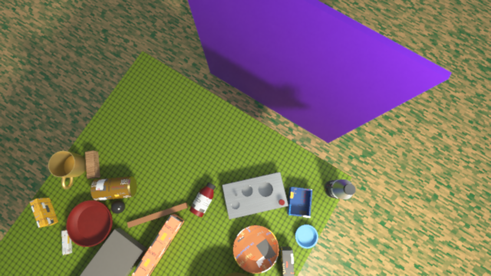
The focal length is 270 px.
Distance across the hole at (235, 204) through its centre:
1.1 inches
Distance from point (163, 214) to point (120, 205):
5.2 inches
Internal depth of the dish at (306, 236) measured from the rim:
0.6 inches
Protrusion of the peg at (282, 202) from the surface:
0.8 inches
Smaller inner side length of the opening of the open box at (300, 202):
2.3 inches
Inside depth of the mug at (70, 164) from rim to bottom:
2.6 inches
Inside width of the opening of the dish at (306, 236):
2.5 inches
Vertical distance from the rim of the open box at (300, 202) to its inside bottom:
1.4 inches
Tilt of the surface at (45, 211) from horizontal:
89 deg
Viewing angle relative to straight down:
10 deg
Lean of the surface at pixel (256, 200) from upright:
90 deg
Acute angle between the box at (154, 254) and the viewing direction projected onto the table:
32 deg
